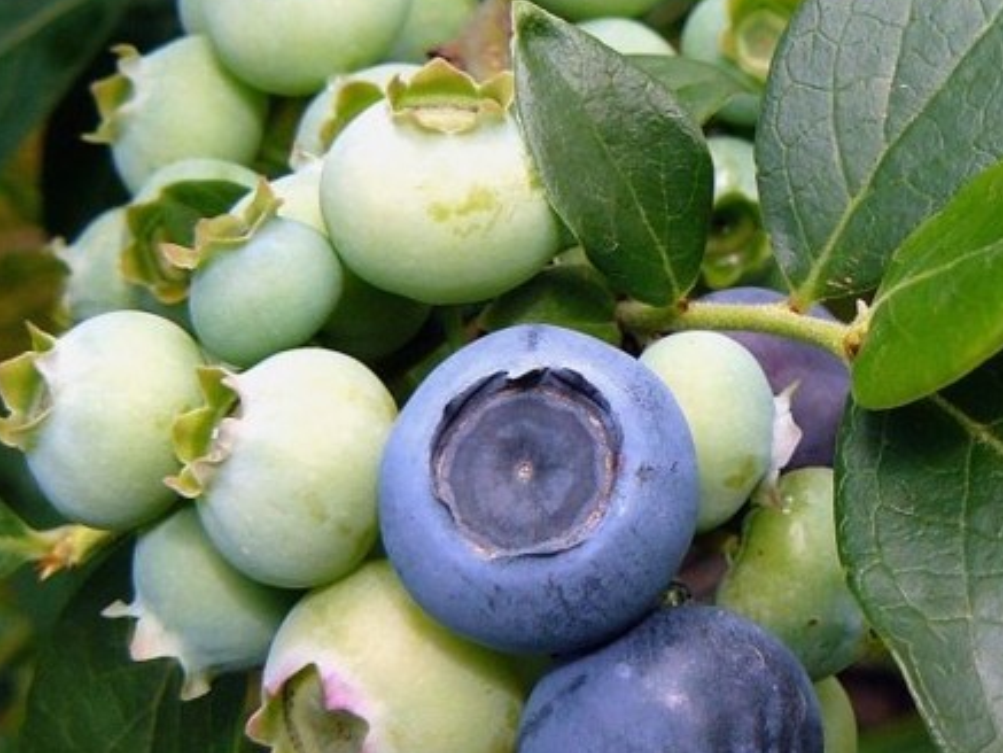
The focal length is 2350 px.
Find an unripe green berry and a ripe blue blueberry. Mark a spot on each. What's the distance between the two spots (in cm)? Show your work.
Unripe green berry: pixel (288, 464), depth ≈ 11.8 cm
Ripe blue blueberry: pixel (538, 490), depth ≈ 11.5 cm
Gap across the image ≈ 1.3 cm
Depth gap = 11.8 − 11.5 = 0.3 cm
Straight-line distance = √(gap across the image² + depth gap²) = √(1.3² + 0.3²) = 1.3 cm
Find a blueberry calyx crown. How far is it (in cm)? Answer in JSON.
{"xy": [526, 462], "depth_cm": 11.5}
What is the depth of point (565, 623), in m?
0.116
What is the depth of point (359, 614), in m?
0.121
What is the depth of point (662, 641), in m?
0.119
